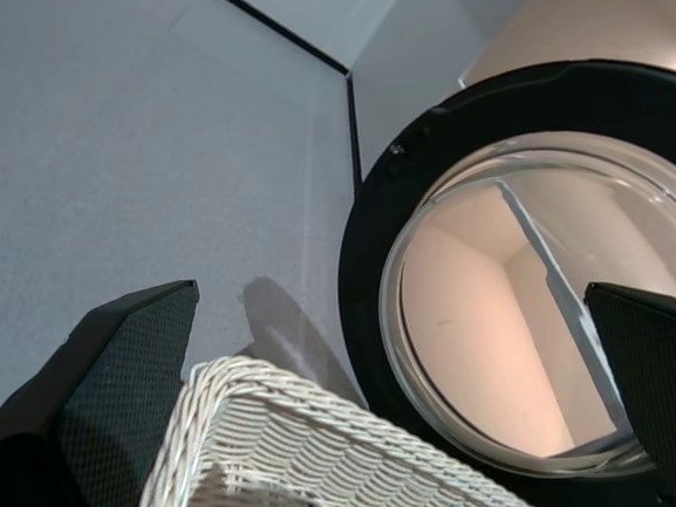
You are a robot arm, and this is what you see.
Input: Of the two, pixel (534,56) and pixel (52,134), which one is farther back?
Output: Pixel (534,56)
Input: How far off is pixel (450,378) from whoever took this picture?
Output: 42.4 cm
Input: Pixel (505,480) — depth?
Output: 40.4 cm
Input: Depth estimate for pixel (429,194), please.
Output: 46.2 cm
